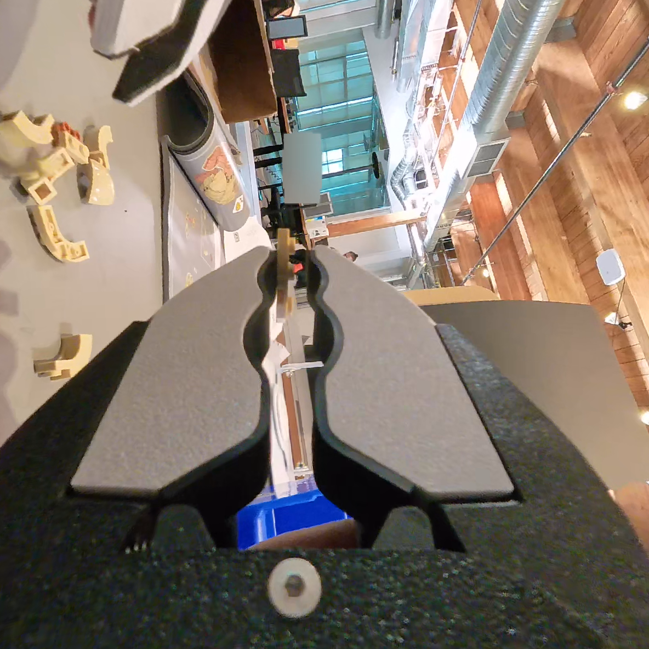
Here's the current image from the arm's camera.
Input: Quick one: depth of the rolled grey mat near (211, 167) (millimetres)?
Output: 322 millimetres.
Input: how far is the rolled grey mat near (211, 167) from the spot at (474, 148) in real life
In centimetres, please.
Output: Just about 468.6 centimetres.
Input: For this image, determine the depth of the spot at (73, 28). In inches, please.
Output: Its depth is about 7.9 inches.
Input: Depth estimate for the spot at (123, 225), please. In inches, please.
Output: Roughly 9.0 inches.
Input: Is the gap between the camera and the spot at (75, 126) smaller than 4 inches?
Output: Nope.
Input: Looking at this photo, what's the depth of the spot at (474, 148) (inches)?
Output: 173.4 inches or so.
